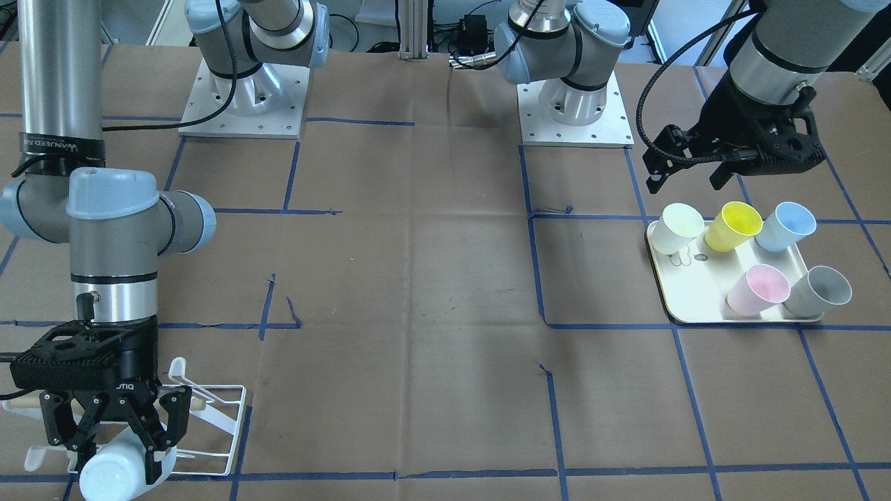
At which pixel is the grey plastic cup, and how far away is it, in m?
(821, 287), 0.881 m
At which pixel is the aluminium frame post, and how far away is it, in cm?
(413, 14), 108.8 cm
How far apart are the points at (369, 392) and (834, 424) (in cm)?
77.0
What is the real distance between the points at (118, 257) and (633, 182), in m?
0.93
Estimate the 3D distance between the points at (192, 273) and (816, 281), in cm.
113.3
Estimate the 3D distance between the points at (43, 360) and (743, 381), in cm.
96.0
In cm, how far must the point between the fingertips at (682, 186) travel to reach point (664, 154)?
10.8
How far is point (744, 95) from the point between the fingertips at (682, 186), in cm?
17.3
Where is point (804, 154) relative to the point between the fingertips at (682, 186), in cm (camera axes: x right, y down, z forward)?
2.9, -0.5, -18.1
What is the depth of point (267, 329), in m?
0.84
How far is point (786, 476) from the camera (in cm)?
76.4
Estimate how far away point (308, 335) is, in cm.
83.6
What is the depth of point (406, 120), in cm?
109.9
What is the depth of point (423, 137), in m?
1.08
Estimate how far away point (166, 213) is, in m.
0.52
